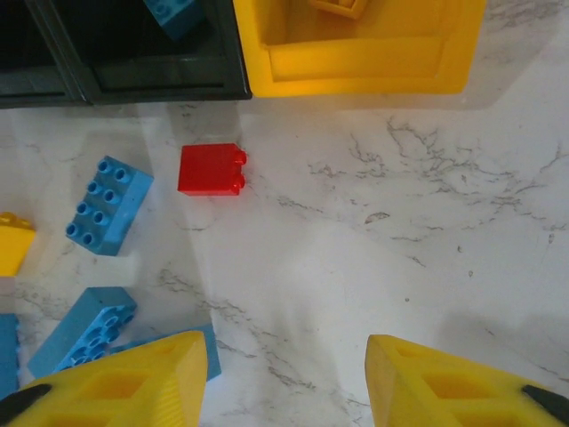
For the jaws to point directly at the yellow bin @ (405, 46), the camera frame direction is up.
The approach-axis offset between the TCP and the yellow lego @ (16, 231) is 6 inches.
The blue brick @ (117, 190) lies roughly 8 inches from the fingertips.
The lateral shift required before the jaws line up with the red lego @ (210, 168) is 2 inches to the left.
Only counting the approach direction, the red lego @ (210, 168) is forward of the fingertip plane by 6 inches.
